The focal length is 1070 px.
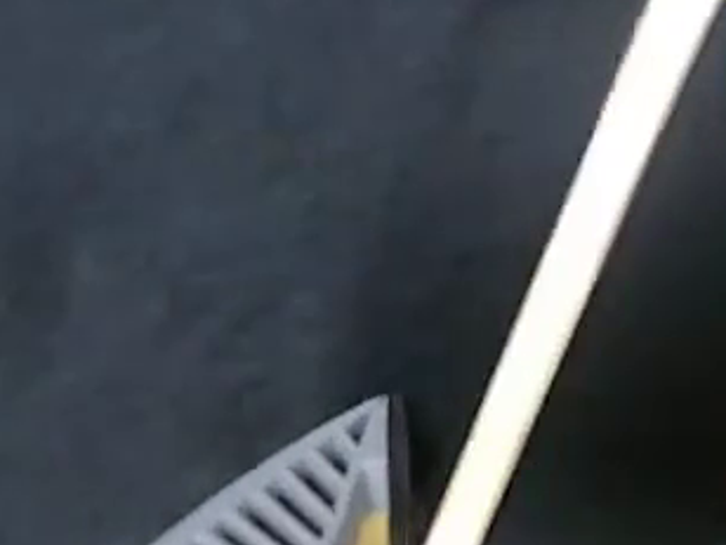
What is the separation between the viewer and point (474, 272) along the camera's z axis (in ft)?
0.37

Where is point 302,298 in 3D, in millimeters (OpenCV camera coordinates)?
(-6, 3, 113)

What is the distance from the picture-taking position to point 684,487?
0.12 meters

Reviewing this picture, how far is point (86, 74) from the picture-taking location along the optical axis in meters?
0.11

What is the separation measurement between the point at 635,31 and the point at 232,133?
4.1 centimetres

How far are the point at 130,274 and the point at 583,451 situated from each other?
53 mm

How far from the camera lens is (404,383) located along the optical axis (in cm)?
11.7

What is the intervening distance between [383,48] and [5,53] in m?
0.04

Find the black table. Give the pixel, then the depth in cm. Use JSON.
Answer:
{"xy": [38, 69], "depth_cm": 10.6}

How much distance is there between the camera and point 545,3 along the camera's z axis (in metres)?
0.10

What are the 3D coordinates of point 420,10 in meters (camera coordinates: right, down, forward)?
(0.006, -0.025, 0.102)

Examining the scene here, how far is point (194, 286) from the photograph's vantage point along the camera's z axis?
11.3 cm

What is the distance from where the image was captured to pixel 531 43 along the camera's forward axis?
0.335 ft

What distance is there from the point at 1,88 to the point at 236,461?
46 millimetres

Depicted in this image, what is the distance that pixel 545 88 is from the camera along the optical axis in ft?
0.34
